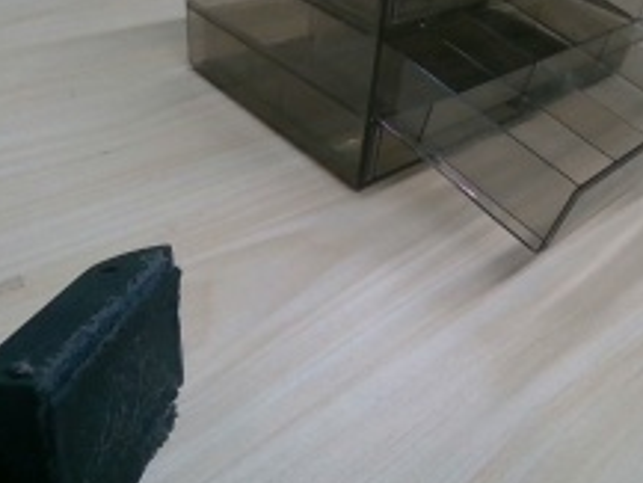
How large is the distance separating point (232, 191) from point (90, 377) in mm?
211

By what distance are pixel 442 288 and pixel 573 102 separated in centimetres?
18.9

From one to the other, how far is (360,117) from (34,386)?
219 millimetres

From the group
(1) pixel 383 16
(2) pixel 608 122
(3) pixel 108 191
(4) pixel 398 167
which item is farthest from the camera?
(2) pixel 608 122

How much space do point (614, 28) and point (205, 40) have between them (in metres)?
0.221

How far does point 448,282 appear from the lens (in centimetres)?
24.8

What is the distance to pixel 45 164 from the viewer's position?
27.9 cm

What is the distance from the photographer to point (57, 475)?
6.5cm

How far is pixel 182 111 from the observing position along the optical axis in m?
0.320

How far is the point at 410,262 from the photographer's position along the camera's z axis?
25.5cm

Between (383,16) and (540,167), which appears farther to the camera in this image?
(383,16)

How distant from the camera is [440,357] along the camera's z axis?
0.221 m

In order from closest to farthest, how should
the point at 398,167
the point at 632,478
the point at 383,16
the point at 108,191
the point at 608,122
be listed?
the point at 632,478, the point at 383,16, the point at 108,191, the point at 398,167, the point at 608,122

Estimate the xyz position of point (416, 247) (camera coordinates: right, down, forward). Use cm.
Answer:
(3.9, 0.2, 26.2)

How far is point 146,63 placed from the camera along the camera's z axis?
0.350 meters

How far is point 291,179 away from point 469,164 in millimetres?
84

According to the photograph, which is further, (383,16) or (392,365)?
(383,16)

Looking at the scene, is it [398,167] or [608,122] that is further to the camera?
[608,122]

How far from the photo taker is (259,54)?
303 millimetres

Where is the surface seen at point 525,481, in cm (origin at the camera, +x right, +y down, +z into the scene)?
(6.1, 7.2, 18.8)

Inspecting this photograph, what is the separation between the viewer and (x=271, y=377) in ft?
0.687

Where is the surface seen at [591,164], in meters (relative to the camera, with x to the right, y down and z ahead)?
(0.139, -0.040, 0.320)
